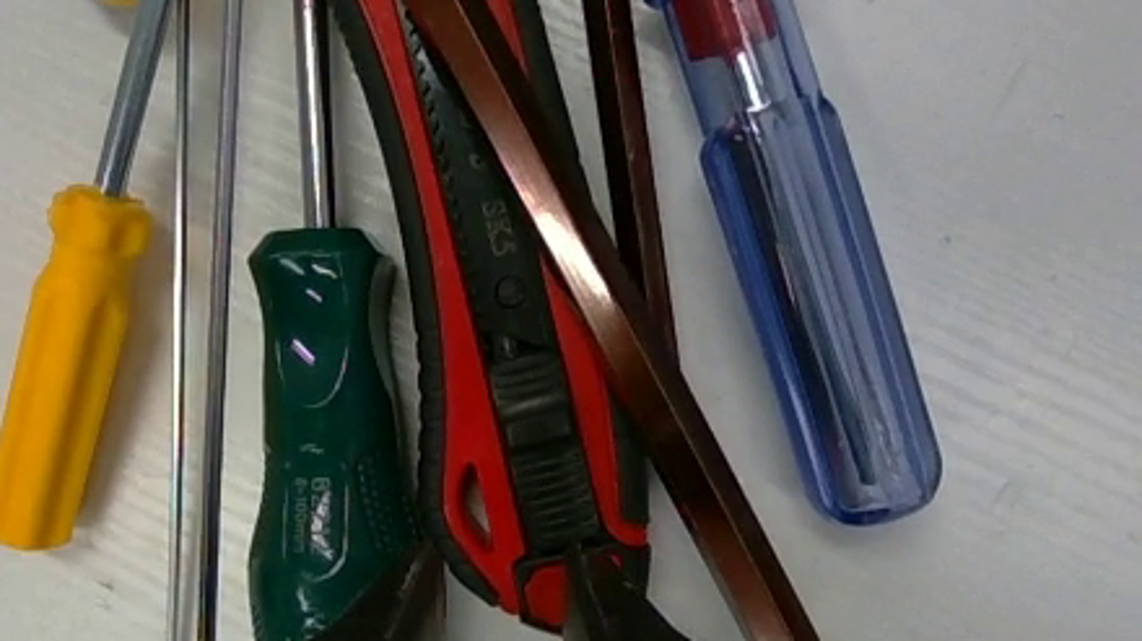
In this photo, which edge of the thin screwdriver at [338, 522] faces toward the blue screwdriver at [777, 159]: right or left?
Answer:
Right
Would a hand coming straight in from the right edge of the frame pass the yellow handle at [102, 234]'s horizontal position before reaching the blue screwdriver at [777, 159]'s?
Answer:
No
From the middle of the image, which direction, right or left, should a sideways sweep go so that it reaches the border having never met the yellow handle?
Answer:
Right
